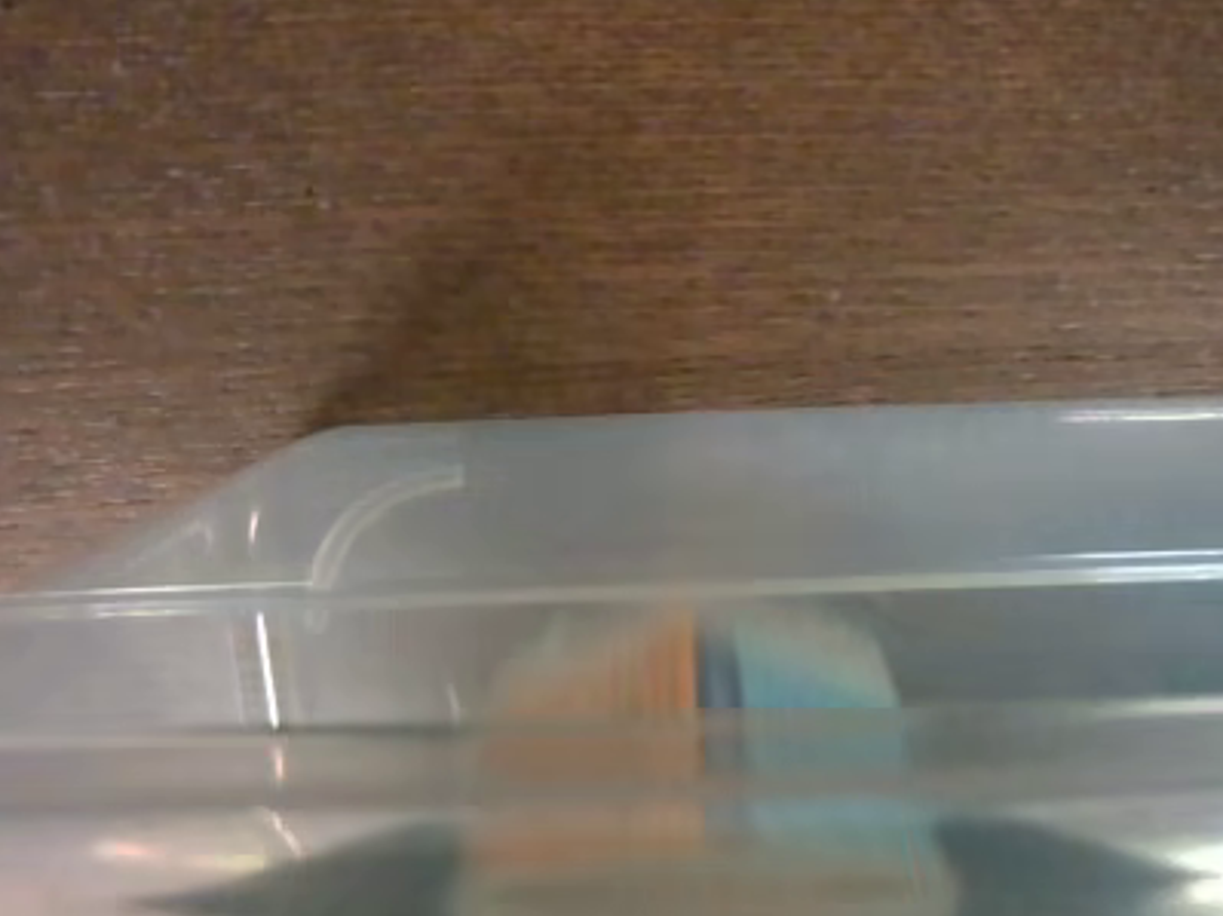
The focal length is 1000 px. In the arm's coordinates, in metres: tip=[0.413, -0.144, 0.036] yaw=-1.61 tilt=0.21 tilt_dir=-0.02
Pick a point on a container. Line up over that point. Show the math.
Container: at (921, 700)
Spot straight below the gripper: (703, 642)
Error right in the image ≈ 0.031 m
Error up in the image ≈ -0.009 m
Image right, in the arm's axes = (cos(yaw), sin(yaw)) = (cos(-1.61), sin(-1.61)) = (-0.039, -0.999)
Image up, in the arm's axes = (-sin(yaw), cos(yaw)) = (0.999, -0.039)
Move = error right * image right + error up * image up = 0.031 * (-0.039, -0.999) + (-0.009) * (0.999, -0.039) = (-0.010, -0.031) m
Target = tip + move = (0.413, -0.144) + (-0.010, -0.031) = (0.403, -0.175) m
Distance to move = sqrt((-0.010)^2 + (-0.031)^2) = 0.033 m
Lined up before the move (within 0.02 m)? 0.033 >= 0.02, so no
